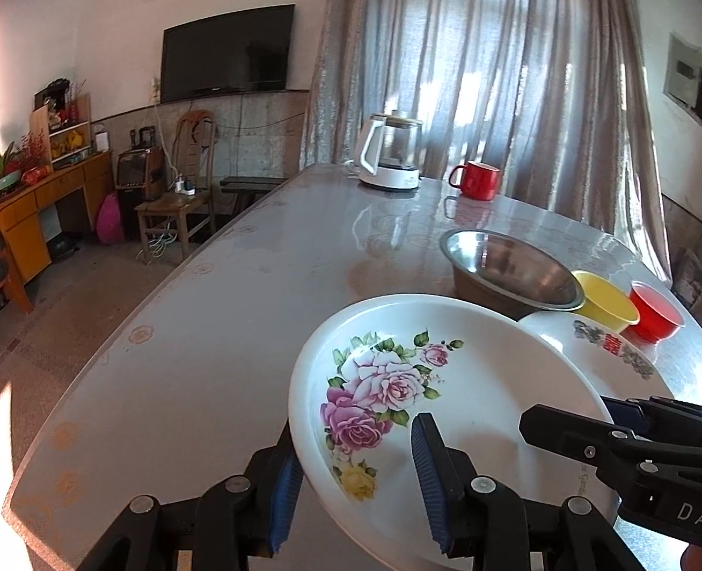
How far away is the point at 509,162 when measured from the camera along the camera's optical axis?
166.3 centimetres

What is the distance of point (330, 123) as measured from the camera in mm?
1811

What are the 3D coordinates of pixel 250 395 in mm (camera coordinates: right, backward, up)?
(-72, -217, -77)

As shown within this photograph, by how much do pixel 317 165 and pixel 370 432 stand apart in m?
0.84

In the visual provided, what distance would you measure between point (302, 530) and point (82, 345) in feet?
5.72

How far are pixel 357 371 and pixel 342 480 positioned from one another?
0.162 ft

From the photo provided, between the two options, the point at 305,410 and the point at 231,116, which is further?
the point at 231,116

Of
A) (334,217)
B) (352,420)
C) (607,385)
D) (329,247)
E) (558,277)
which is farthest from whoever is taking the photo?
(334,217)

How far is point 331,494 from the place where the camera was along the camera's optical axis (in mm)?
77

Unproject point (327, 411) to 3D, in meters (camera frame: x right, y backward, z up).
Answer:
(-0.010, -0.122, -0.049)

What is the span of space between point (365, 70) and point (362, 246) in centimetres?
168.9

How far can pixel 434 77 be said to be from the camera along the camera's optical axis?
1.54 meters

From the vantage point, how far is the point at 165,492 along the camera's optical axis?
0.14 meters

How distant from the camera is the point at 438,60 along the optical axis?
4.858 feet

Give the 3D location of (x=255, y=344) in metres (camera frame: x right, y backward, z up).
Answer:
(-0.080, -0.262, -0.047)

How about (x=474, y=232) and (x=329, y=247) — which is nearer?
(x=474, y=232)

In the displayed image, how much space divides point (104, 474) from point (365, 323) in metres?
0.20

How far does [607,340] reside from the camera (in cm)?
25.5

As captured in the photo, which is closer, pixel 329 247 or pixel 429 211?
pixel 329 247

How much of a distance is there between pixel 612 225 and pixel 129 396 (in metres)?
2.07

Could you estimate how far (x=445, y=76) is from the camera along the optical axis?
1522 mm

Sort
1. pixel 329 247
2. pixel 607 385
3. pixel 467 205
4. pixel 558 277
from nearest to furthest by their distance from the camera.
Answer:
pixel 607 385 → pixel 558 277 → pixel 329 247 → pixel 467 205

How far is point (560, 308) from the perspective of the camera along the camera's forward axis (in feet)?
0.86
